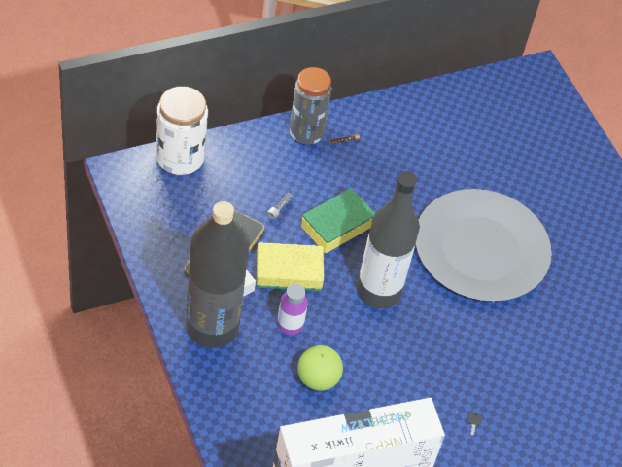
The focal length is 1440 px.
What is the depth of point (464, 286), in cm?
243.7
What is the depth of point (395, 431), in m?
1.96
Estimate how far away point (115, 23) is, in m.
3.58
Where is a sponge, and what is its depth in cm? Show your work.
Position in the image: (337, 220)
Opposite edges: (310, 236), (366, 204)
Size in pixels = sqrt((366 - 310)**2 + (236 - 204)**2) = 64 px
True size ~ 11.3 cm
Distance from the camera = focal length * true size / size in pixels = 1440 * 11.3 / 64 = 254.3 cm
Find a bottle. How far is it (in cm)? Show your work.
Position in the image: (293, 309)
Opposite edges: (280, 307), (305, 311)
Size in pixels = sqrt((305 - 280)**2 + (311 - 307)**2) = 25 px
True size ~ 4.0 cm
Distance from the camera = focal length * true size / size in pixels = 1440 * 4.0 / 25 = 230.4 cm
